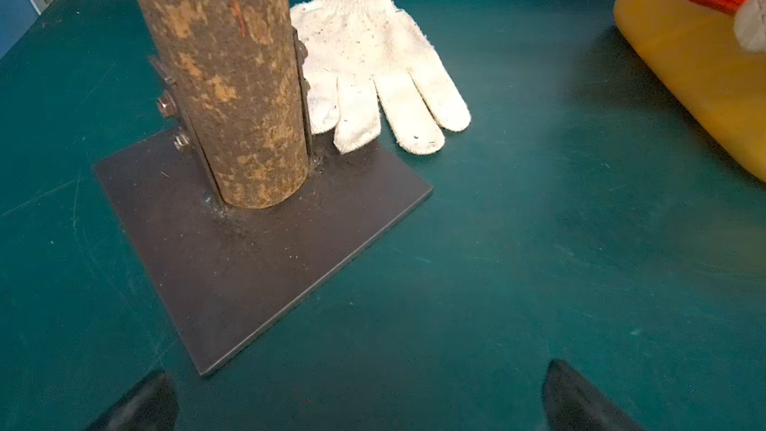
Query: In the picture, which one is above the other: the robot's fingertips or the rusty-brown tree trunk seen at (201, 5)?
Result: the rusty-brown tree trunk seen at (201, 5)
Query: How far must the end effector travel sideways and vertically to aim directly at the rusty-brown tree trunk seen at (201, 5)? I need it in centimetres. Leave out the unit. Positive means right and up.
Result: (-4.8, +7.7)
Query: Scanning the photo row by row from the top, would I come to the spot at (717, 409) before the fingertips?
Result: no
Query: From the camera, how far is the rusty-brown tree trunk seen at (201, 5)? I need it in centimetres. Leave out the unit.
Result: 11.4
